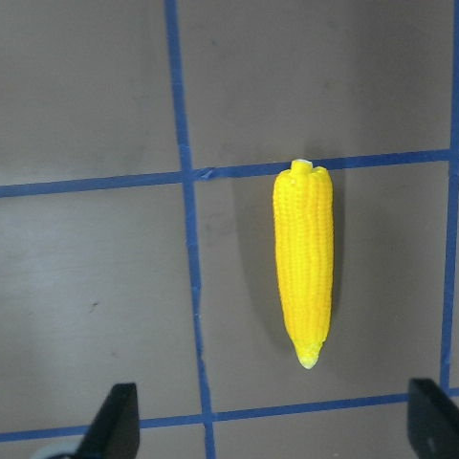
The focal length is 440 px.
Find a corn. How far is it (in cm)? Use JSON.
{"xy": [302, 186], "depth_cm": 34.3}
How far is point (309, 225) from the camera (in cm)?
34.9
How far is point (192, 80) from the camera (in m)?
0.365
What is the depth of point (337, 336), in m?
0.425
